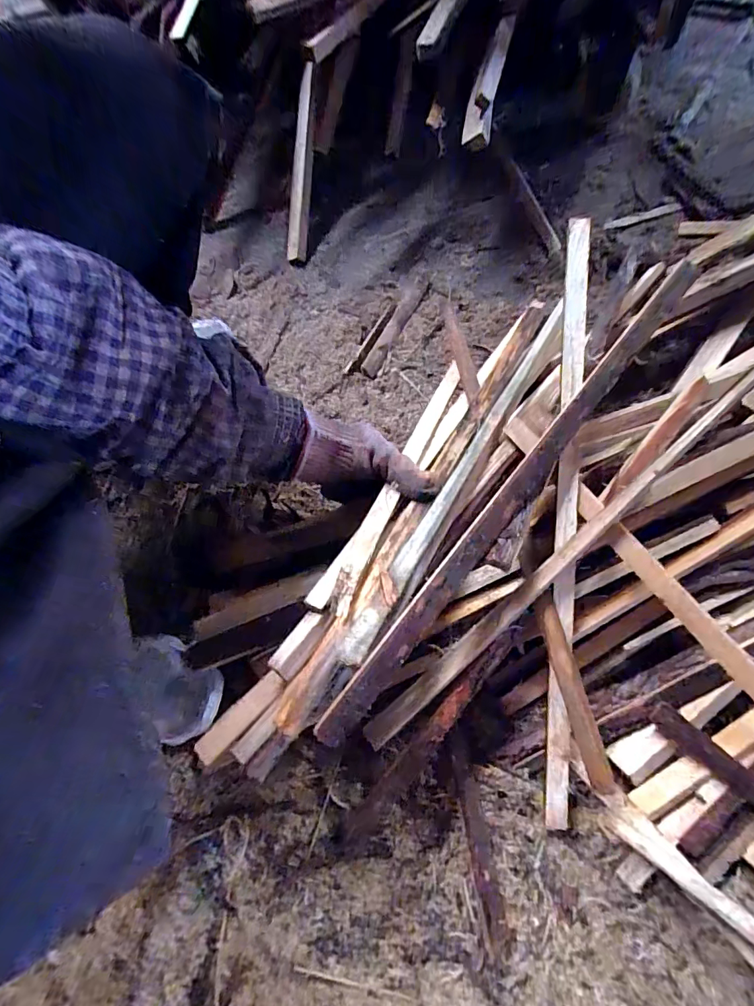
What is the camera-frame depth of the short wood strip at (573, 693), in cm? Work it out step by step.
Edges: (539, 598), (607, 796)
Physical span parallel to the image plane ≈ 15.6 cm
Span in the image = √((607 - 539)² + (796 - 598)²) = 209 px
Focal length ≈ 460 px
Depth = focal length × physical span / span in the image = 460 × 15.6 / 209 = 34.3 cm
